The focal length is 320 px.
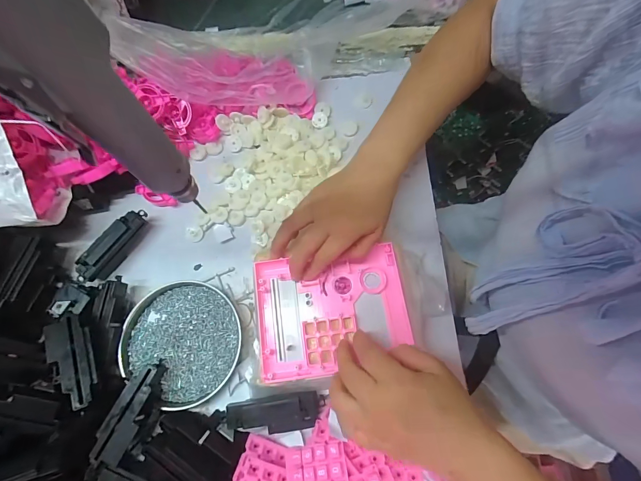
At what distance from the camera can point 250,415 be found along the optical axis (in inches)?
12.88

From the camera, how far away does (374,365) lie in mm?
278

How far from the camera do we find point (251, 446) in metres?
0.335

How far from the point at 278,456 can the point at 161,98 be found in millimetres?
461

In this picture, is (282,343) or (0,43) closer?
(0,43)

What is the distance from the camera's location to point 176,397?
35.8 cm

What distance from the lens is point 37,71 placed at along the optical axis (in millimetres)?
125

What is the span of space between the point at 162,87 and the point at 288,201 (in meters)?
0.231

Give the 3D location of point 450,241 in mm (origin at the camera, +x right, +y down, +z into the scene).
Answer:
(193, 2, 479)

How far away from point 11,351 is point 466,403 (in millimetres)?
430

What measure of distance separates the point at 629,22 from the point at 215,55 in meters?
0.446

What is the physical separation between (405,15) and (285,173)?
322 millimetres

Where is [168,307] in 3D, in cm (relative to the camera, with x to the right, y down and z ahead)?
(-18.2, 8.1, 38.3)

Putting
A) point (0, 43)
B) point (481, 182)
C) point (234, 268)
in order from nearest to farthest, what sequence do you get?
point (0, 43) → point (234, 268) → point (481, 182)

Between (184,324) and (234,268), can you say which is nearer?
(184,324)

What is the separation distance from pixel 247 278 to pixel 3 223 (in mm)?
272

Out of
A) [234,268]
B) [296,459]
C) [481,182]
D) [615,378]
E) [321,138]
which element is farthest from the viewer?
[481,182]

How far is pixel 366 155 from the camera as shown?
13.69 inches

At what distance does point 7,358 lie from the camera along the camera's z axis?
0.311m

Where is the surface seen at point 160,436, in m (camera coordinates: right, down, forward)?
(-0.167, 0.204, 0.332)

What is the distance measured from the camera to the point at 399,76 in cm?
48.8

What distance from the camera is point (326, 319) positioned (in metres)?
0.363

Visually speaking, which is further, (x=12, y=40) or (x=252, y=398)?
(x=252, y=398)
